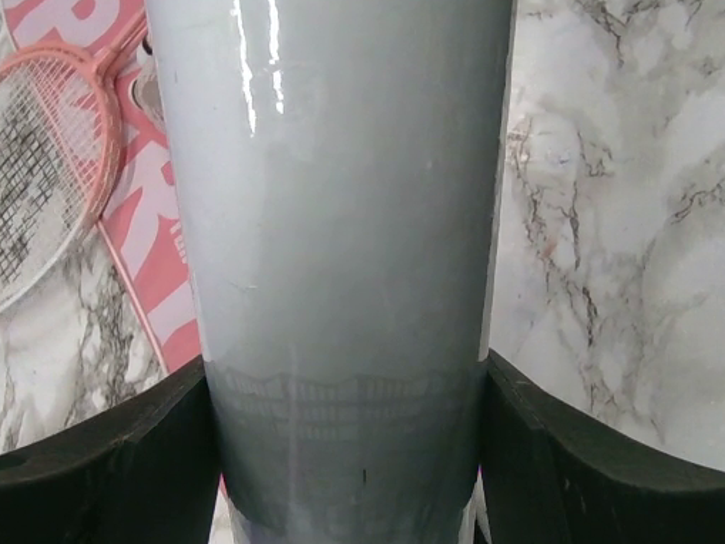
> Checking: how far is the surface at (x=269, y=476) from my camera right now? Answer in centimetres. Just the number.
10.4
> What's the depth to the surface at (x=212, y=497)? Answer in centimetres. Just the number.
12.3
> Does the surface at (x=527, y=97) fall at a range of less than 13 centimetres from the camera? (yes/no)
no
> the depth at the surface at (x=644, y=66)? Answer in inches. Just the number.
11.6
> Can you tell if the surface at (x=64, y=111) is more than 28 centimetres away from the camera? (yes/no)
yes
